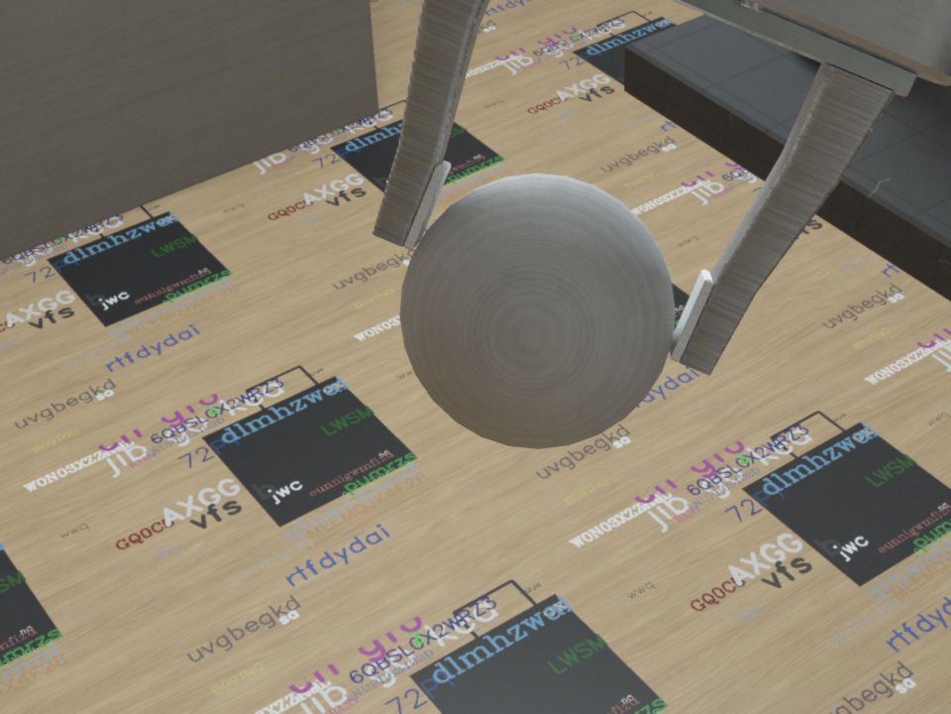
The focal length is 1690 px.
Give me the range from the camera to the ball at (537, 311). The depth is 37.8 cm.
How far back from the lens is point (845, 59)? Looks like 38.7 cm.
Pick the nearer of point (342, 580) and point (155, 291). Point (342, 580) is nearer.
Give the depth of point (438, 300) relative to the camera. Approximately 38.7 cm.
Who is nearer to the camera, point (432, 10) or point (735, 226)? Point (432, 10) is closer.
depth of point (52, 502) I'd estimate 169.0 cm.
